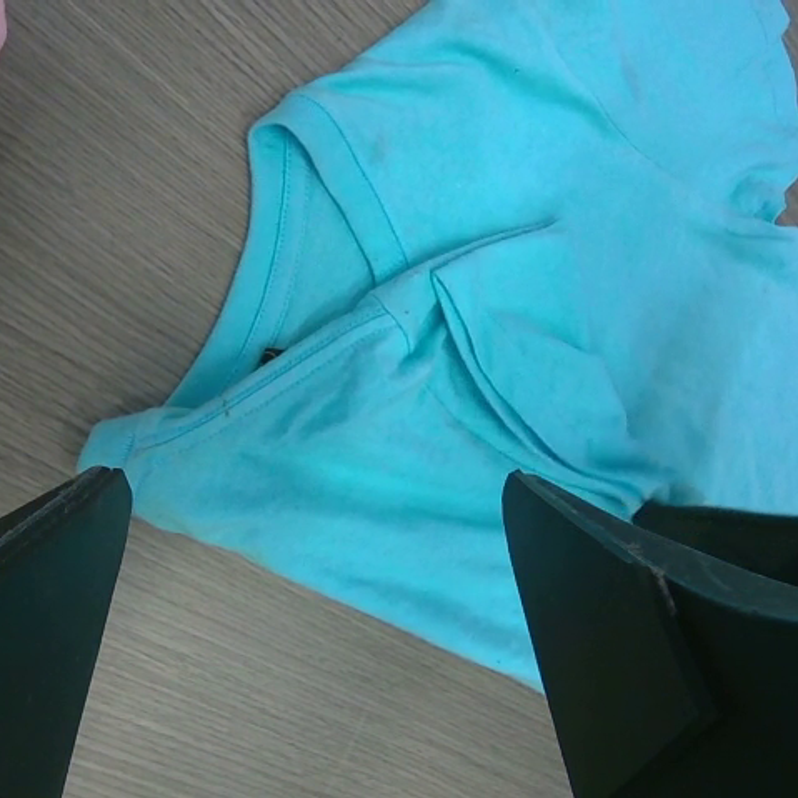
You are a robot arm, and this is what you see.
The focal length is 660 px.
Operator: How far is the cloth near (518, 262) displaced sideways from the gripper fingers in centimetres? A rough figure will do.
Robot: right by 9 centimeters
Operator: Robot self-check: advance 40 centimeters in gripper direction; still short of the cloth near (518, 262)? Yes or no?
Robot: no
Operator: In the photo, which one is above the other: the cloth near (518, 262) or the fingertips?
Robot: the cloth near (518, 262)
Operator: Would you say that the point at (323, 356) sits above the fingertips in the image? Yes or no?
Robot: yes
